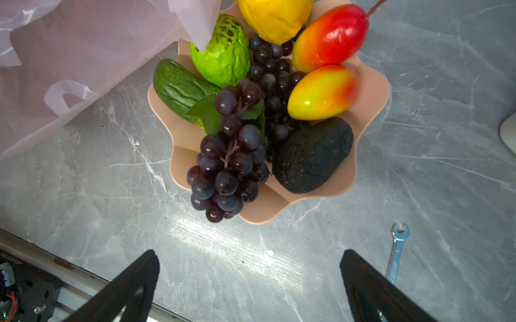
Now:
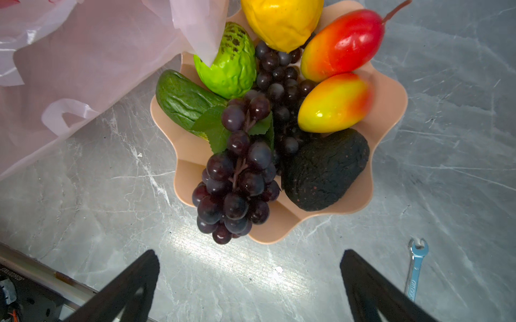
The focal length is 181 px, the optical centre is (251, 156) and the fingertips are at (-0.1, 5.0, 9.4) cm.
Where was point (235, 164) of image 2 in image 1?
[227, 146]
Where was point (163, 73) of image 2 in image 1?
[160, 62]
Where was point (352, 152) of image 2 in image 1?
[337, 137]
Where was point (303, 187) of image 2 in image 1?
[291, 170]
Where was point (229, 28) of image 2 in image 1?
[224, 19]
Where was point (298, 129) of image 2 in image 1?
[288, 117]
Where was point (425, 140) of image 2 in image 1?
[409, 131]
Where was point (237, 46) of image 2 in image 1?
[232, 37]
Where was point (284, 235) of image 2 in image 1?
[273, 217]
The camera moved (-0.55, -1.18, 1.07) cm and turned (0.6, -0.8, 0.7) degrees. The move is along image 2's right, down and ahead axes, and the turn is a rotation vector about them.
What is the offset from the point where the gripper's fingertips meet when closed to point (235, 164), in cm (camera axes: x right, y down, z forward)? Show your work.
In image 1: (227, 146)
Lens distortion: small, but non-square pixels can throw off triangulation
Depth ≈ 13.1 cm
Right of the camera = (x - centre x) * depth / focal length = (235 - 251) * 13.1 / 181 = -1.2 cm
Down from the camera = (y - centre y) * depth / focal length = (164 - 156) * 13.1 / 181 = 0.6 cm
Offset = (right, down, depth) - fingertips = (-1.2, 0.6, 13.1) - (-0.1, 5.0, 9.4) = (-1.1, -4.4, 3.7) cm
Between the fingers? no
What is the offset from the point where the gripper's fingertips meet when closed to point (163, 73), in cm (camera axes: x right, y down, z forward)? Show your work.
In image 1: (160, 62)
Lens distortion: small
With the camera's turn undone = (160, 62) rotated by (-0.6, 0.8, -0.7) degrees = (163, 66)
Shift in y = 66 - 73 = -7 px, too small to triangulate
Depth ≈ 18.4 cm
Right of the camera ≈ -9.0 cm
Down from the camera ≈ -7.8 cm
Offset = (right, down, depth) - fingertips = (-9.0, -7.8, 18.4) - (-0.1, 5.0, 9.4) = (-8.9, -12.8, 9.0) cm
Between the fingers? no
